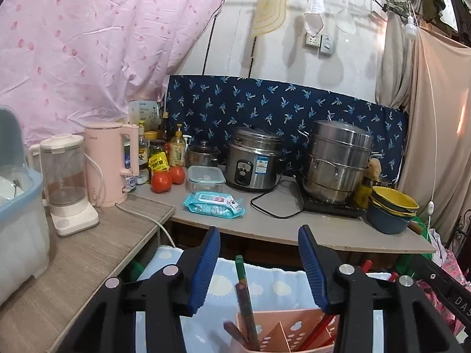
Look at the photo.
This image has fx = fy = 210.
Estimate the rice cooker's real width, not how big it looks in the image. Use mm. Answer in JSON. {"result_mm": 241}
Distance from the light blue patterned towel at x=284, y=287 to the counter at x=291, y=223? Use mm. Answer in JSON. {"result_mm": 292}
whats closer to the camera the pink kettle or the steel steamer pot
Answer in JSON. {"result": "pink kettle"}
